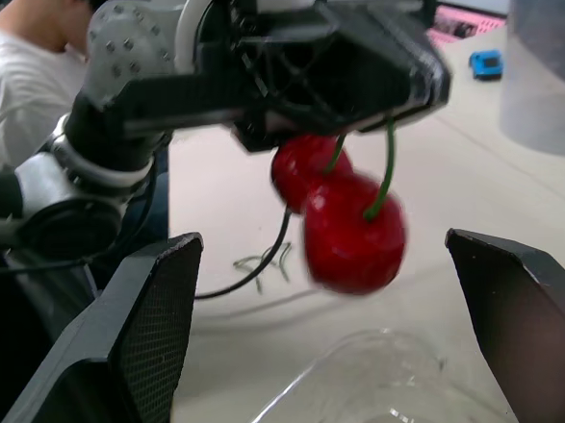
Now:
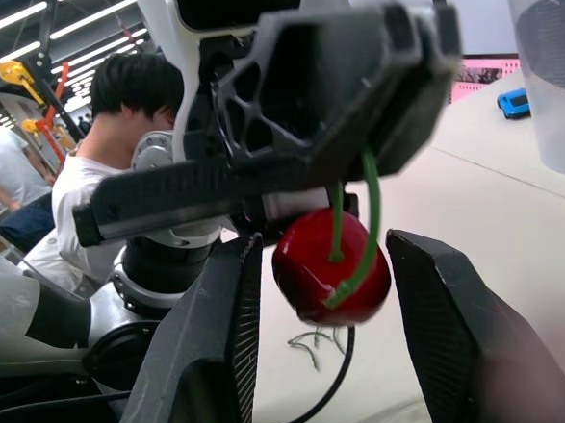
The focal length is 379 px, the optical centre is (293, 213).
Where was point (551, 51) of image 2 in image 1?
[540, 16]
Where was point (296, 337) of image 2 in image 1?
[242, 260]
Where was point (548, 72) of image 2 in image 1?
[530, 38]
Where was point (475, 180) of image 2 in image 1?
[435, 133]
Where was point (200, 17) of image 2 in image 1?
moved
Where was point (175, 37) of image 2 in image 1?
out of view
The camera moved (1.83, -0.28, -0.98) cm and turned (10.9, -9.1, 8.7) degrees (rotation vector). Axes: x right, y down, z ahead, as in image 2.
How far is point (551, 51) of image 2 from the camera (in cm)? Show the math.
In image 1: (540, 16)
Lens distortion: small
With the camera's turn undone = (540, 16) rotated by (-10.9, 9.1, -8.7) degrees = (578, 44)
Shift in x = 578 - 551 = 27 px
Pixels from centre = 578 - 293 = 285 px
Depth = (focal length · move right - pixels from centre · move ahead) / shift = (379 · 1.83 - 285 · (-0.98)) / 27 = (693.57 - (-279.3)) / 27 = 972.87 / 27 = 36.0 cm
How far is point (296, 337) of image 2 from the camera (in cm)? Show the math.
In image 1: (242, 260)
Lens distortion: small
With the camera's turn undone = (242, 260) rotated by (-10.9, 9.1, -8.7) degrees = (315, 338)
Shift in x = 315 - 296 = 19 px
Pixels from centre = 315 - 293 = 22 px
Depth = (focal length · move right - pixels from centre · move ahead) / shift = (379 · 1.83 - 22 · (-0.98)) / 19 = (693.57 - (-21.56)) / 19 = 715.13 / 19 = 37.6 cm
